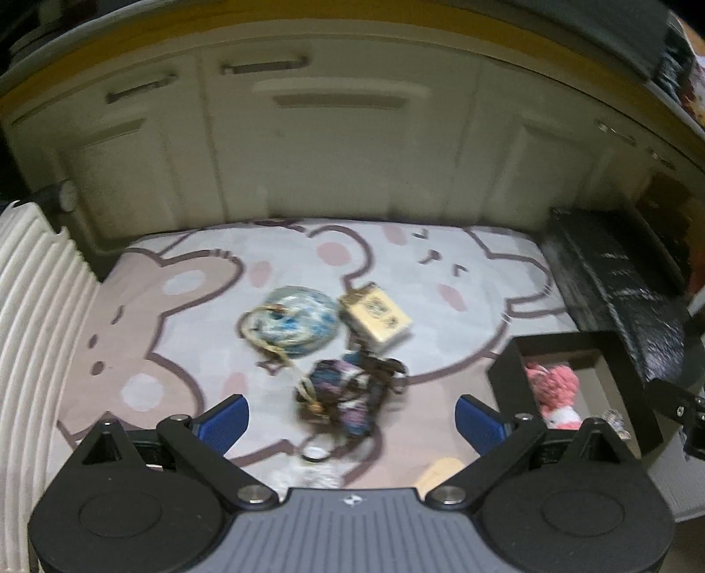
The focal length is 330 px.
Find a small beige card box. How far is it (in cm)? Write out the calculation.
Pixel: (378, 319)
Opposite edges: (348, 290), (395, 339)
Span in pixels = sqrt((395 - 348)^2 + (339 - 290)^2) = 68 px
Actual span ≈ 7.9 cm
Distance from the camera = focal length * actual span / span in pixels = 330 * 7.9 / 68 = 38.3 cm
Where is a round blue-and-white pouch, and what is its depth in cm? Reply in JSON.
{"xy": [295, 324], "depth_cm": 35.2}
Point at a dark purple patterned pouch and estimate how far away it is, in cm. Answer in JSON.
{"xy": [347, 396], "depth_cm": 28.6}
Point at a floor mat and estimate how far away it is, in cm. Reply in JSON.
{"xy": [439, 265], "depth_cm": 47.2}
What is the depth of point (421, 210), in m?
0.50
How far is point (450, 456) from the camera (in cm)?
30.2
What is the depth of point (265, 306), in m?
0.36
